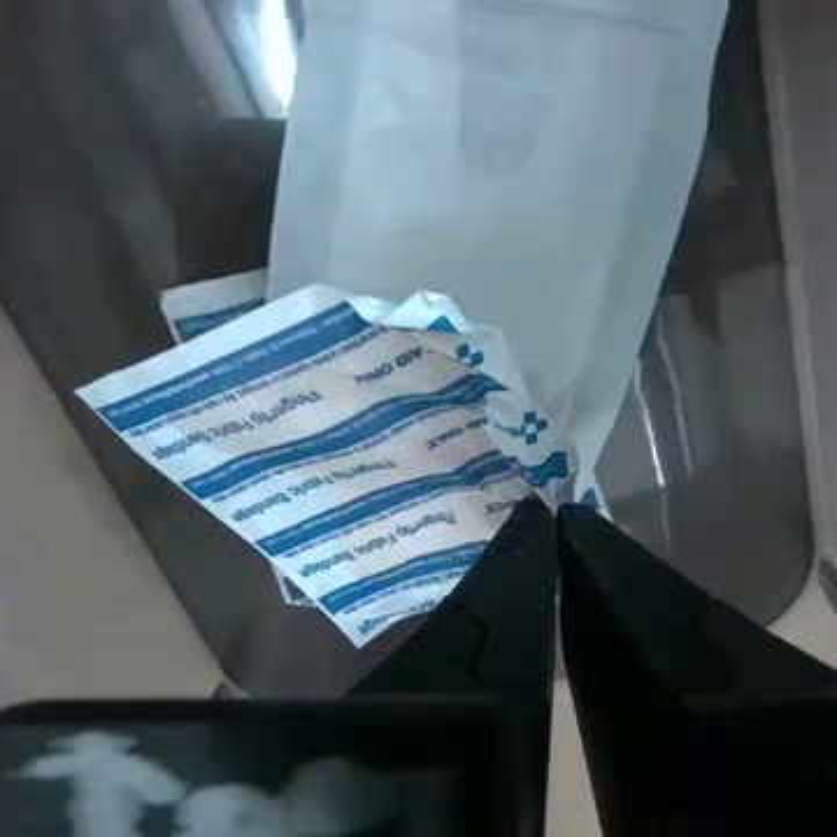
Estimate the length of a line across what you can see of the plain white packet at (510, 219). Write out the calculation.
Actual size ≈ 5.9 cm
Edge pixels: (279, 181), (674, 246)
Size in pixels = sqrt((674 - 279)^2 + (246 - 181)^2) = 400 px
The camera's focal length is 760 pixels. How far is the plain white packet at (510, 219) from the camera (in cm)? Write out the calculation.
Distance from the camera = focal length * actual size / size in pixels = 760 * 5.9 / 400 = 11.2 cm
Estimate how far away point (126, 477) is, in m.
0.138
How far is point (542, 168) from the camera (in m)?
0.109
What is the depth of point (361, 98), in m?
0.105
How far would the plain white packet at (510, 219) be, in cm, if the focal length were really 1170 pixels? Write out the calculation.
Distance from the camera = focal length * actual size / size in pixels = 1170 * 5.9 / 400 = 17.3 cm
